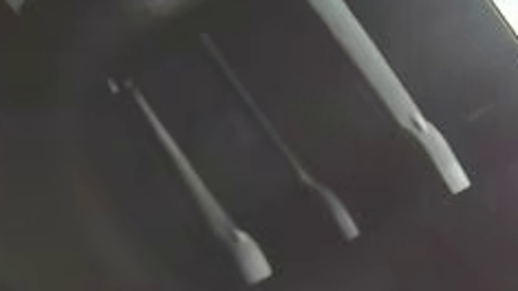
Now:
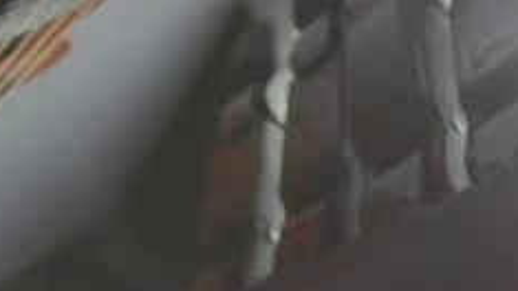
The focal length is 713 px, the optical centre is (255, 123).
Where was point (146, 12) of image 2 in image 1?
out of view
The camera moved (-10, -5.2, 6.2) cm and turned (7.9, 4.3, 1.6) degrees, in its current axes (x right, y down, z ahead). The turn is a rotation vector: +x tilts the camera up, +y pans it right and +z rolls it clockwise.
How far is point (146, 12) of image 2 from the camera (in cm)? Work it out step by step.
In image 1: out of view, so can't triangulate
Depth ≈ 41.0 cm
